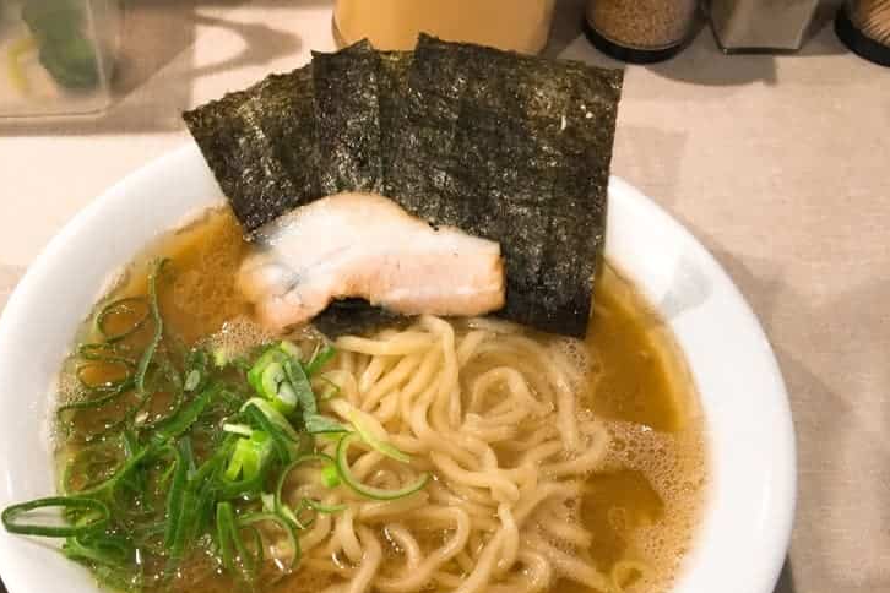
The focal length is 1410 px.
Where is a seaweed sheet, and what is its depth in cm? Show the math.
Position in the image: (513, 167)
Opposite edges: (439, 39), (584, 333)
Span in pixels = sqrt((584 - 439)**2 + (333 - 39)**2) = 328 px
Physical span ~ 9.1 cm
Depth = focal length * physical span / span in pixels = 1410 * 9.1 / 328 = 39.1 cm
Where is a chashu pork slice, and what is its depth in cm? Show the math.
Position in the image: (367, 264)
Opposite edges: (244, 261), (502, 266)
Span in pixels = sqrt((502 - 244)**2 + (266 - 261)**2) = 258 px
Physical span ~ 7.1 cm
Depth = focal length * physical span / span in pixels = 1410 * 7.1 / 258 = 38.8 cm
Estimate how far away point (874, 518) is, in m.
0.393
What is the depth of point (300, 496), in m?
0.362
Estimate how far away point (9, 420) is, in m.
0.351
